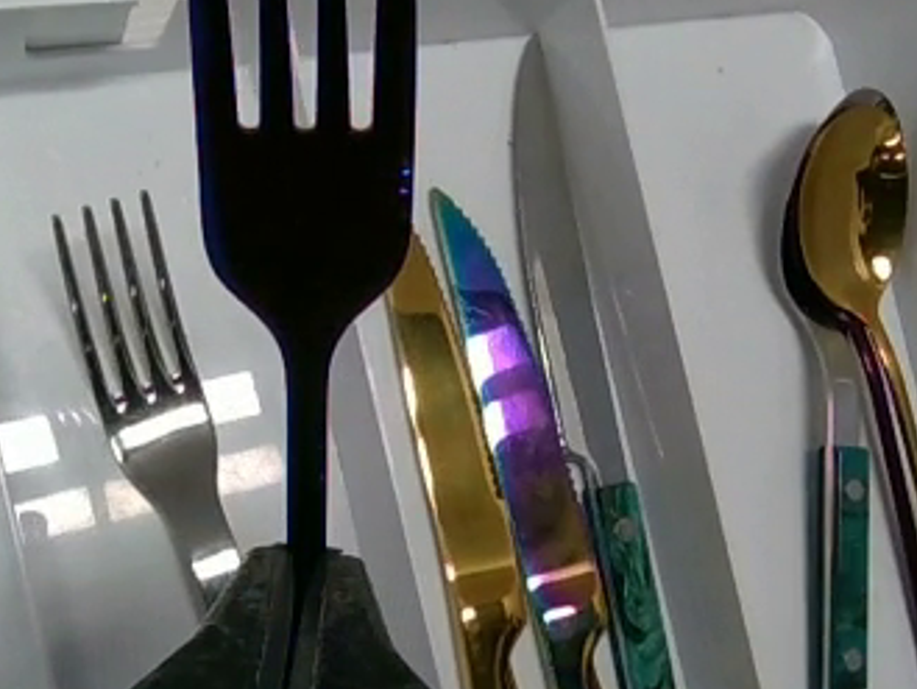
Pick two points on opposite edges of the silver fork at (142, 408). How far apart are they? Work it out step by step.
True span ≈ 2.4 cm
Edges: (100, 420), (202, 392)
Span in pixels = √((202 − 100)² + (420 − 392)²) = 106 px
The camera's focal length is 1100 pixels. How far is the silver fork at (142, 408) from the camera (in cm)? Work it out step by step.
Depth = focal length × true span ÷ span in pixels = 1100 × 2.4 ÷ 106 = 24.9 cm
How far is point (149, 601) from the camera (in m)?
0.250
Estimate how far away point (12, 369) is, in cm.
24.5
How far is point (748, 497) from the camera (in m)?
0.301
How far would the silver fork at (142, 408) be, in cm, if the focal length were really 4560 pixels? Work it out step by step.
Depth = focal length × true span ÷ span in pixels = 4560 × 2.4 ÷ 106 = 103.2 cm
